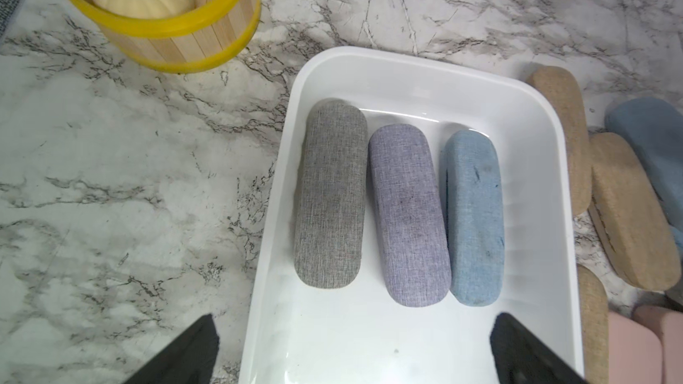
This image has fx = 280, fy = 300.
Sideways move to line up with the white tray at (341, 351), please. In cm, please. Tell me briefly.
Something like 0.5 centimeters to the left.
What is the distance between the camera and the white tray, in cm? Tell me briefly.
I'd say 24.8 centimeters.
